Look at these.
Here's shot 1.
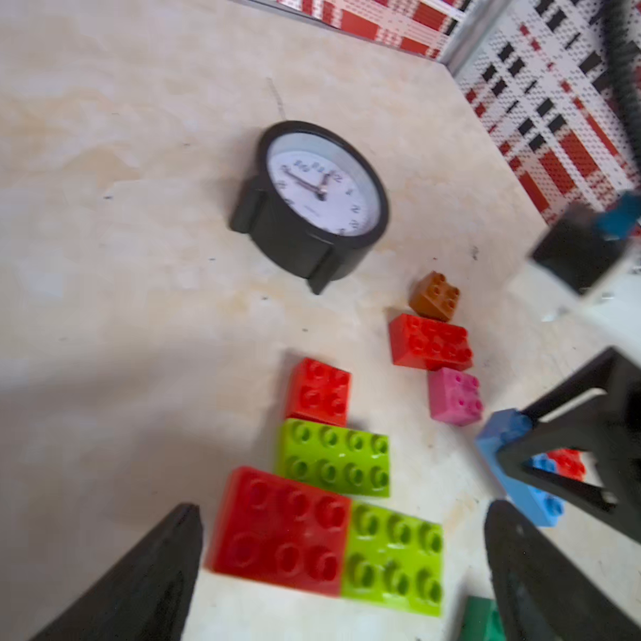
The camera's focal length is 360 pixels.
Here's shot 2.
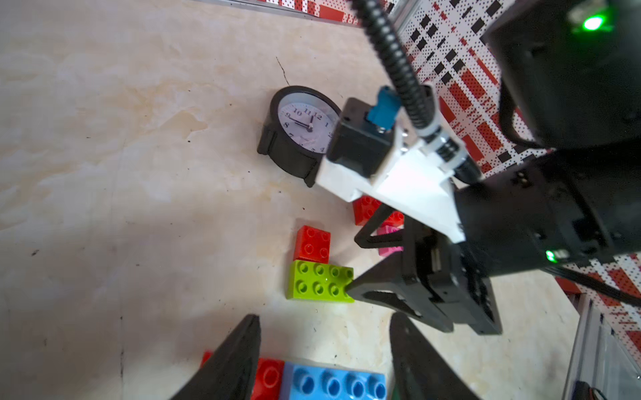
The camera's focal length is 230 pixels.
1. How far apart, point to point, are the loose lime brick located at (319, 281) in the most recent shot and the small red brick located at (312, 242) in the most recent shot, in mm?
36mm
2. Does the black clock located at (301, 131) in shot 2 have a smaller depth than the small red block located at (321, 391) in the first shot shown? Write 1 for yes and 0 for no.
0
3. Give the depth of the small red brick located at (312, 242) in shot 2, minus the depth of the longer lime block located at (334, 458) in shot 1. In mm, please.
35mm
